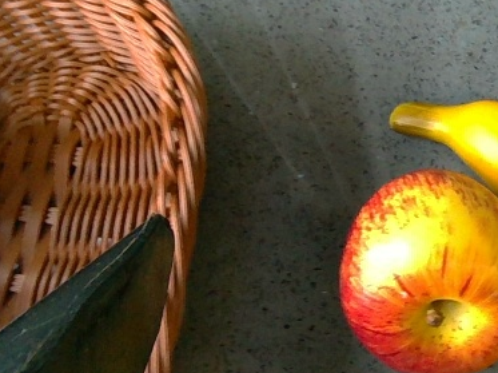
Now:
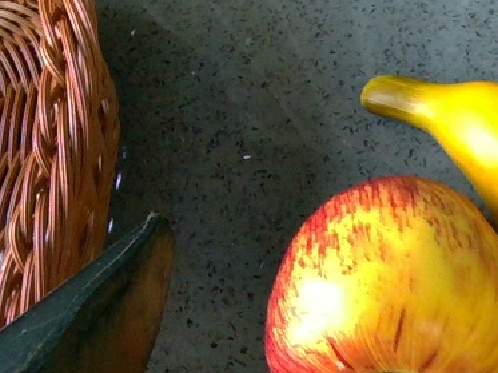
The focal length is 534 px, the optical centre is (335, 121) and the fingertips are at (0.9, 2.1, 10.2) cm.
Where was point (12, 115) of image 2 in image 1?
[112, 153]
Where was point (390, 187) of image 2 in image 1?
[425, 174]
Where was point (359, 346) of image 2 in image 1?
[417, 277]
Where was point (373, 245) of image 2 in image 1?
[419, 208]
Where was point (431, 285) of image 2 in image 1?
[464, 230]
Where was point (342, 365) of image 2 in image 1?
[405, 294]
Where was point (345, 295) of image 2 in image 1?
[403, 242]
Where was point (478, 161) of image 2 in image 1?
[486, 158]
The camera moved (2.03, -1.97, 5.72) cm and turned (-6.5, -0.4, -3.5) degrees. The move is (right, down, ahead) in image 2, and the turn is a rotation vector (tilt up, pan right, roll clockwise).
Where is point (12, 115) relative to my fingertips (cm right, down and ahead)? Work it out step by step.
In image 1: (112, 153)
Lens distortion: small
With the camera's turn undone = (112, 153) rotated by (6.5, 0.4, 3.5) degrees = (116, 79)
Disparity in x = 116 - 12 = 104 px
Pixels from centre = 116 - 335 = -219 px
Depth = (focal length * move right - pixels from centre * move ahead) / disparity = (534 * 2.03 - (-219) * 5.72) / 104 = (1084.02 - (-1252.68)) / 104 = 2336.7 / 104 = 22.5 cm
Right of the camera: about -13.8 cm
Down from the camera: about -0.2 cm
From the fingertips = (right, down, depth) - fingertips = (-13.8, -0.2, 22.5) - (0.9, 2.1, 10.2) = (-14.7, -2.3, 12.3) cm
Between the fingers? no
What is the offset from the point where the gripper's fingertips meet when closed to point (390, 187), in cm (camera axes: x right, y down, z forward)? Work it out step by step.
In image 1: (425, 174)
Lens distortion: small
With the camera's turn undone = (425, 174) rotated by (6.5, 0.4, 3.5) degrees = (427, 119)
Disparity in y = 119 - 187 = -68 px
Pixels from centre = 119 - 121 = -2 px
Depth = (focal length * move down - pixels from centre * move ahead) / disparity = (534 * (-1.97) - (-2) * 5.72) / (-68) = (-1051.98 - (-11.44)) / (-68) = -1040.54 / (-68) = 15.3 cm
Right of the camera = (x - centre x) * depth / focal length = (390 - 335) * 15.3 / 534 = 1.6 cm
Down from the camera = (y - centre y) * depth / focal length = (187 - 121) * 15.3 / 534 = 1.9 cm
From the fingertips = (right, down, depth) - fingertips = (1.6, 1.9, 15.3) - (0.9, 2.1, 10.2) = (0.7, -0.2, 5.1) cm
Between the fingers? no
